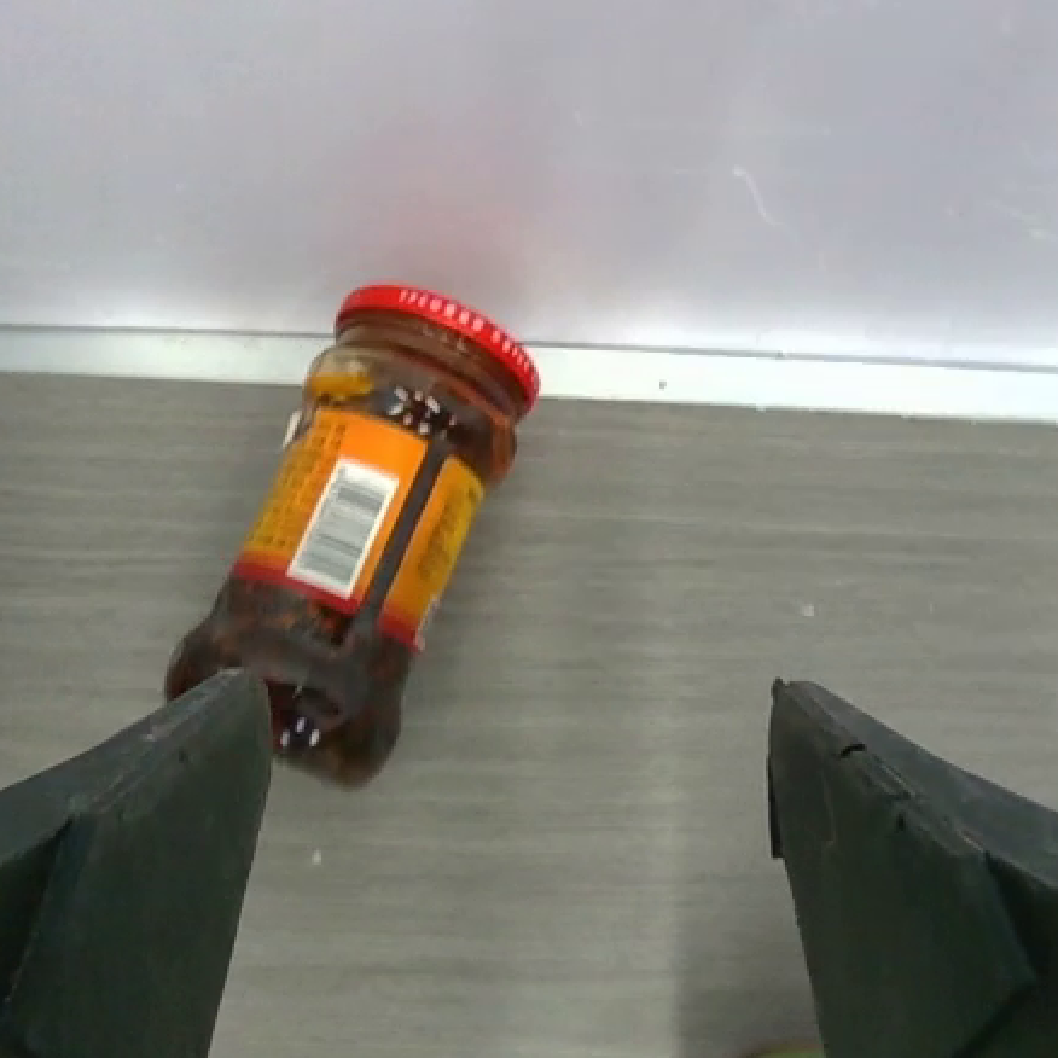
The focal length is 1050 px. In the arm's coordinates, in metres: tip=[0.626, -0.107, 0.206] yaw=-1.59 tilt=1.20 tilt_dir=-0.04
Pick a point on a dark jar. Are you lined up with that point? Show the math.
Dark jar: pixel (423, 385)
Spot straight below the gripper: (496, 814)
Gap right in the image ~ -0.023 m
Gap up in the image ~ 0.115 m
Image right, in the arm's axes = (cos(yaw), sin(yaw)) = (cos(-1.59), sin(-1.59)) = (-0.019, -1.000)
Image up, in the arm's axes = (-sin(yaw), cos(yaw)) = (1.000, -0.019)
Move = gap right * image right + gap up * image up = -0.023 * (-0.019, -1.000) + 0.115 * (1.000, -0.019) = (0.115, 0.021) m
New position = tip + move = (0.626, -0.107) + (0.115, 0.021) = (0.741, -0.086) m
Distance to move = sqrt(0.115**2 + 0.021**2) = 0.117 m
Lined up (within 0.02 m)? 0.117 >= 0.02, so no
